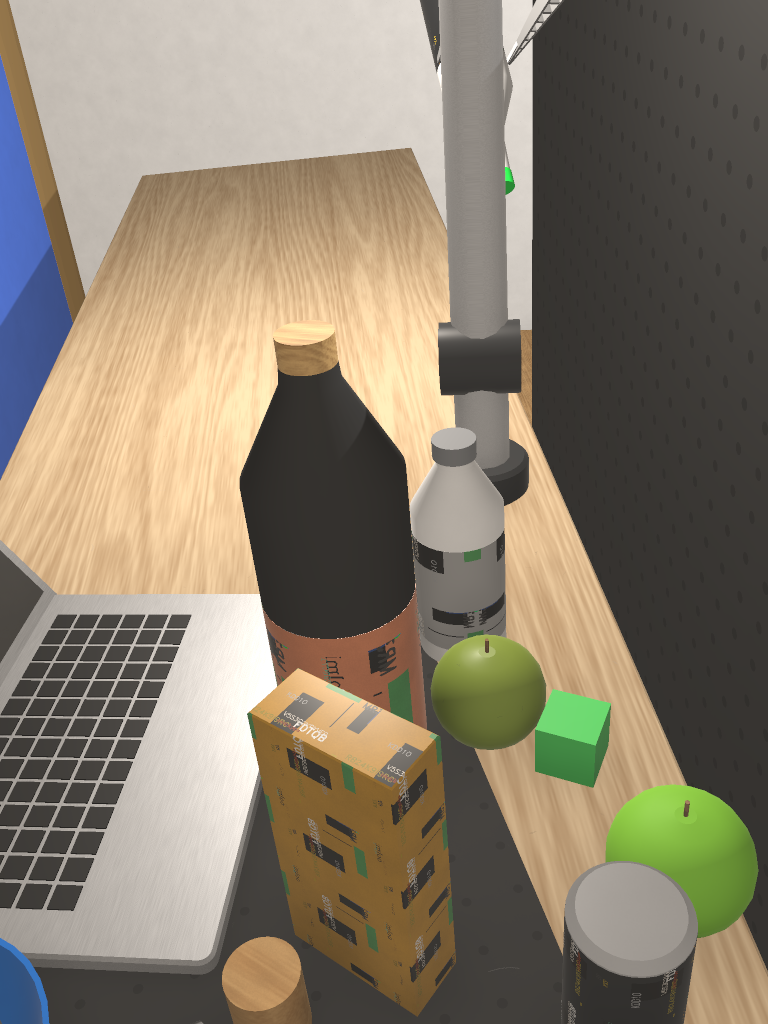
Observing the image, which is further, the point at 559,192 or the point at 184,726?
the point at 559,192

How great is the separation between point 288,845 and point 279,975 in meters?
0.061

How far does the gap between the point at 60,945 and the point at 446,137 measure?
0.635 meters

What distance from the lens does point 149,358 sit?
1.245 meters

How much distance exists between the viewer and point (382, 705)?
1.842ft

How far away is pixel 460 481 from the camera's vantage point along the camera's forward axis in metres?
0.659

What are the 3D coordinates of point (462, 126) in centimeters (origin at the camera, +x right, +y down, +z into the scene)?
(6.2, -30.2, 77.9)

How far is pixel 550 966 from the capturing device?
1.734 ft

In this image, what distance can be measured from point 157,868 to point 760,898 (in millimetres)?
917

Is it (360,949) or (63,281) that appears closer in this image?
(360,949)

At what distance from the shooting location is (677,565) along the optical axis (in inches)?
55.38

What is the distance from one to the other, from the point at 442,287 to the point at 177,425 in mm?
466

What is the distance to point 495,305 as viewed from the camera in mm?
824

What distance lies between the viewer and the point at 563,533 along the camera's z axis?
86.1cm

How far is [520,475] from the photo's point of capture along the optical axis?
0.894 metres

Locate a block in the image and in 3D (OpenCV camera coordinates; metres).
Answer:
(572,737), at (0.117, 0.140, 0.614)

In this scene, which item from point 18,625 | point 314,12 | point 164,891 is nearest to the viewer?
point 164,891

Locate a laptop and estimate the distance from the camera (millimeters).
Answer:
(125, 771), 651 millimeters

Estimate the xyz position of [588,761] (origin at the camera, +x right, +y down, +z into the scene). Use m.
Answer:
(0.127, 0.155, 0.617)
